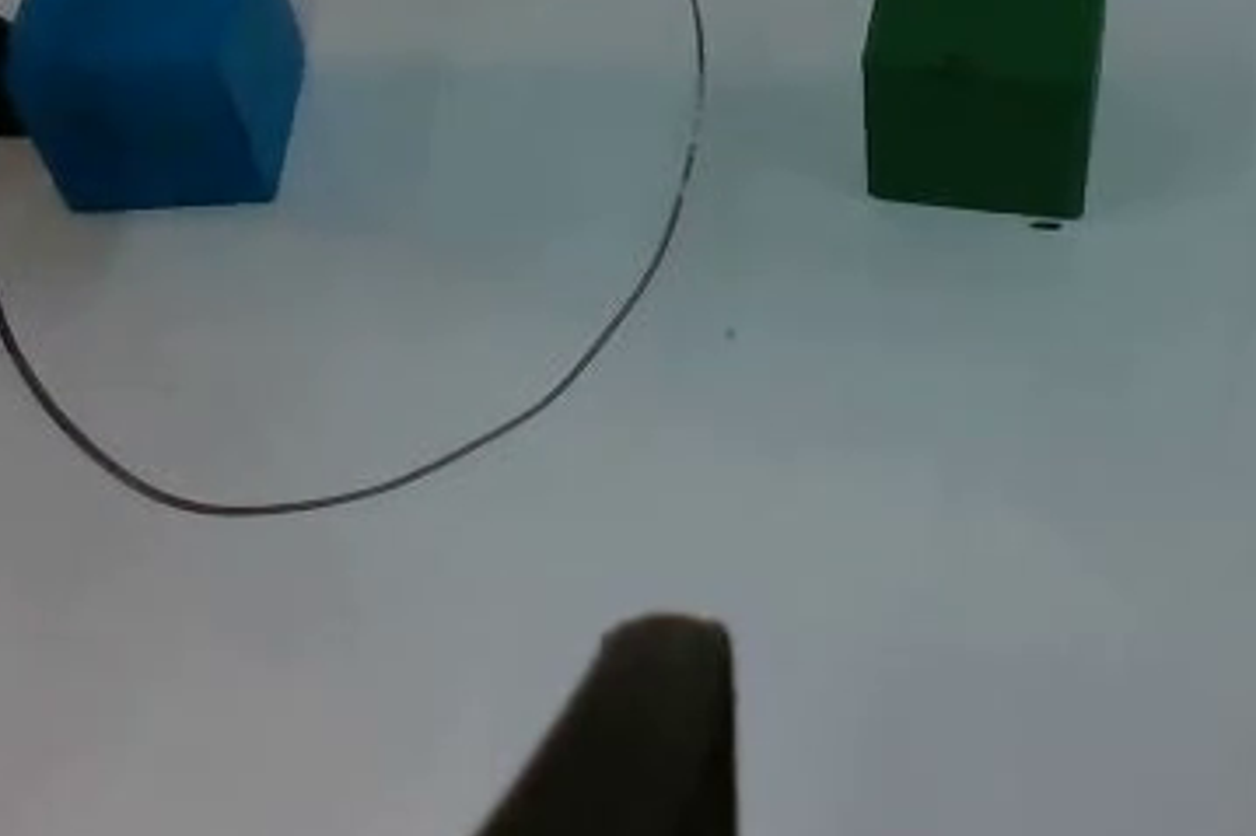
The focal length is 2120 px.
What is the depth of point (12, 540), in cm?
44.8
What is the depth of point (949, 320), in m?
0.469
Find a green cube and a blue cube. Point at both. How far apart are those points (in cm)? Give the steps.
Green cube: at (991, 64), depth ≈ 45.0 cm
Blue cube: at (155, 64), depth ≈ 46.6 cm
Offset in the image plane ≈ 18.1 cm
Depth offset = 46.6 - 45.0 = 1.6 cm
Straight-line distance = √(offset in the image plane² + depth offset²) = √(18.1² + 1.6²) = 18.2 cm
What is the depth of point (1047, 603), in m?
0.420
